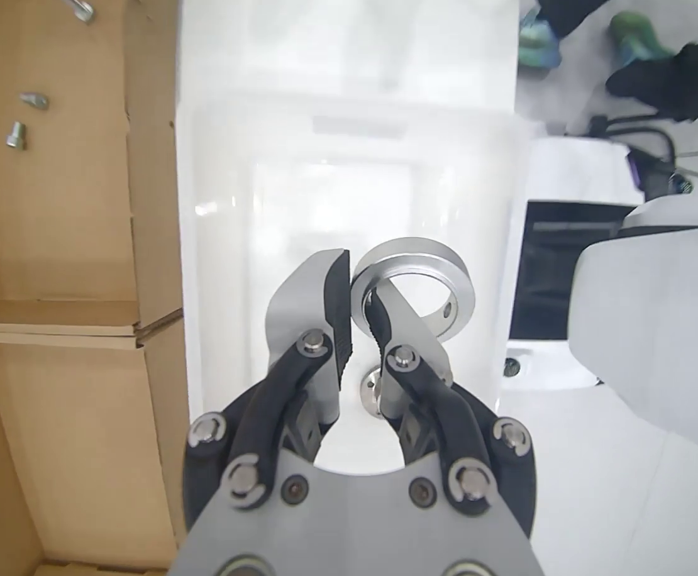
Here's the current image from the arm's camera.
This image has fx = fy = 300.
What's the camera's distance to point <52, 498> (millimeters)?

295 millimeters

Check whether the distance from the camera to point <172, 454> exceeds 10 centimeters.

Yes

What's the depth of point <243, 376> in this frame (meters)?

0.28 meters

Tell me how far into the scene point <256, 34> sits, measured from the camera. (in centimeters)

23 centimeters

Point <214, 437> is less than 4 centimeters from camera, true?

No

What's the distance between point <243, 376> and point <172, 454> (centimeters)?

8 centimeters

